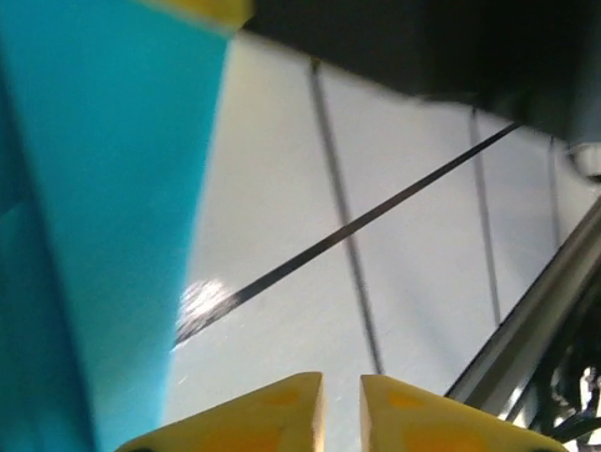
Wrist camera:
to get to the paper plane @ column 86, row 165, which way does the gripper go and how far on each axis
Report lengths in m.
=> That's 0.05 m left, 0.04 m up and 0.03 m forward.
